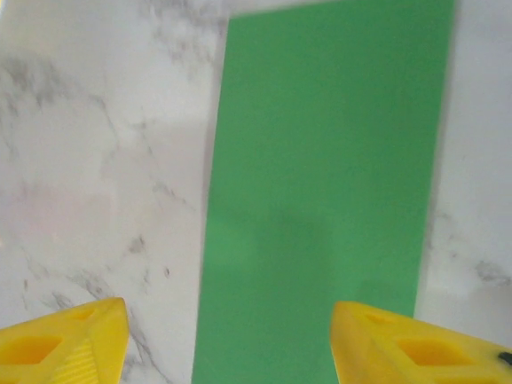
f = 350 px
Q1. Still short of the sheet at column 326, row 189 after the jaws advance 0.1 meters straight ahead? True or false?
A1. False.

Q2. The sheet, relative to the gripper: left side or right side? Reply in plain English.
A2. To line up with the sheet, the gripper must shift right.

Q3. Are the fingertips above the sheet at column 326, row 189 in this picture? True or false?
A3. False.

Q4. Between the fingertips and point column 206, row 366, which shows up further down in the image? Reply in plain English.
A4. Point column 206, row 366 is further down in the image.

